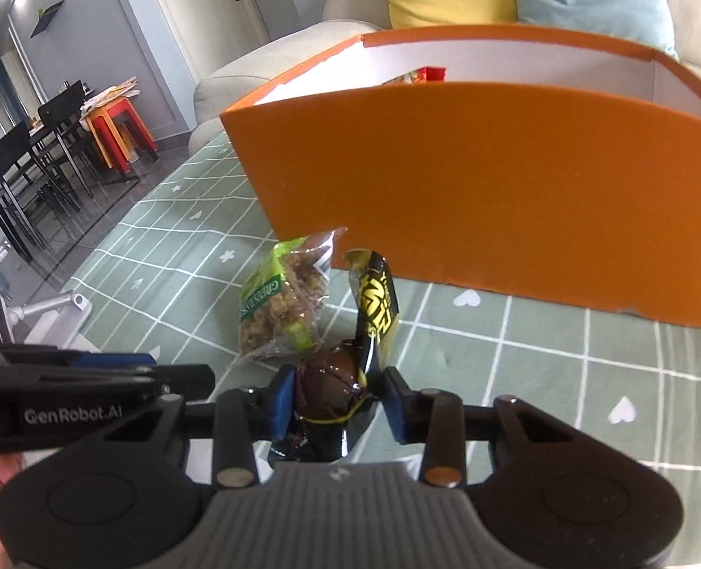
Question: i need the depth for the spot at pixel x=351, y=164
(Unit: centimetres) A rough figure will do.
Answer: 16 cm

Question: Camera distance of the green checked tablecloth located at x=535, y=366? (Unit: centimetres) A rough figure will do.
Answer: 15 cm

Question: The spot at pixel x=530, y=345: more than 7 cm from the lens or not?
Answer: Yes

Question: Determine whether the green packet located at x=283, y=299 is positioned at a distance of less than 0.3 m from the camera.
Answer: Yes

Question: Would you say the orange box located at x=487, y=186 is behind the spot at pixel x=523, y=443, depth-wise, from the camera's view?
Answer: Yes

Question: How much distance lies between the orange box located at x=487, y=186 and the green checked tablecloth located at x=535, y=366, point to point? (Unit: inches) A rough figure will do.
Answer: 3 in

